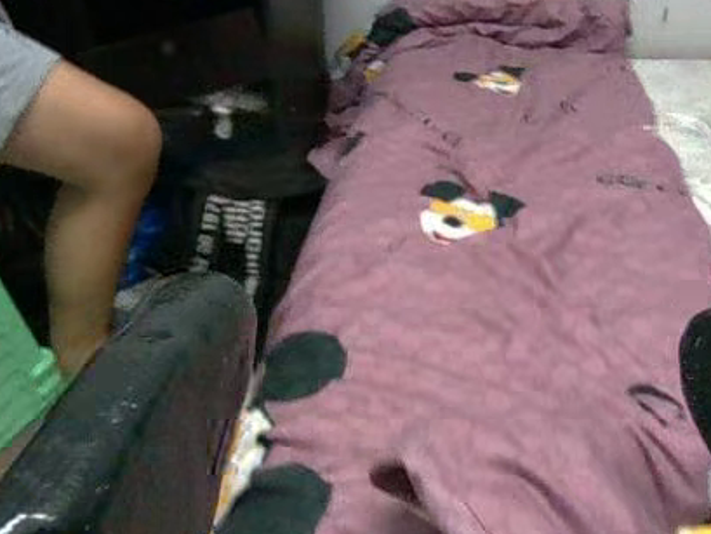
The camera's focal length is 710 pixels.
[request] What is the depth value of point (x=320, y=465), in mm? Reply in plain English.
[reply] Looking through the camera, point (x=320, y=465) is about 473 millimetres away.
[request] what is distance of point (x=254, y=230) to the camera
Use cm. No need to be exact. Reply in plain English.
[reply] The camera sees point (x=254, y=230) at a depth of 116 centimetres.
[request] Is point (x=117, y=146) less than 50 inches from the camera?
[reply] Yes.
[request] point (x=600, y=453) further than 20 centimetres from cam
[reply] Yes.
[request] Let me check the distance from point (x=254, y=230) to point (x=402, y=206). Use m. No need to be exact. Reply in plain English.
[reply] From point (x=254, y=230) to point (x=402, y=206) it is 0.40 metres.
